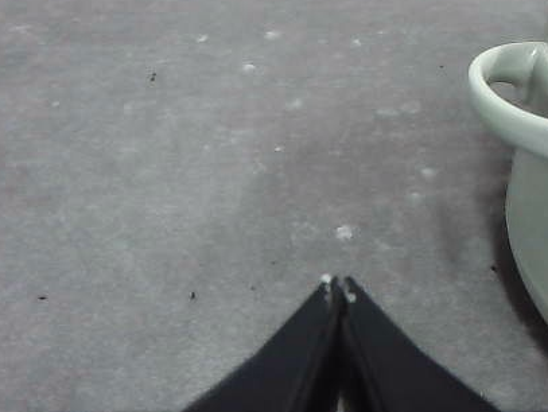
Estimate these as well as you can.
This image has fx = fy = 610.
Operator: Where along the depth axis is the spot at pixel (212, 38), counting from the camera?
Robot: Maybe 557 millimeters.
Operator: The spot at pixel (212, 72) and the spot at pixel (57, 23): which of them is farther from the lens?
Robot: I think the spot at pixel (57, 23).
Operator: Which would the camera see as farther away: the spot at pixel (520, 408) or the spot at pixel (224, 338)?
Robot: Farther: the spot at pixel (224, 338)
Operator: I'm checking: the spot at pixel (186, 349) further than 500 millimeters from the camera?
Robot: nope
